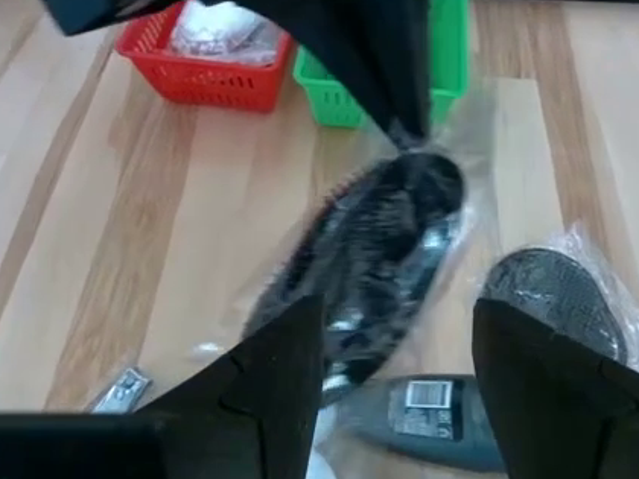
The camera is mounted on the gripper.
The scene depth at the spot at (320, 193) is thirty-four centimetres.
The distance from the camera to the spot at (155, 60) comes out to thirty-four centimetres.
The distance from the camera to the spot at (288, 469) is seven centimetres.
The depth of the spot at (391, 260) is fifteen centimetres.
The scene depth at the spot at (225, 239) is thirty-three centimetres.
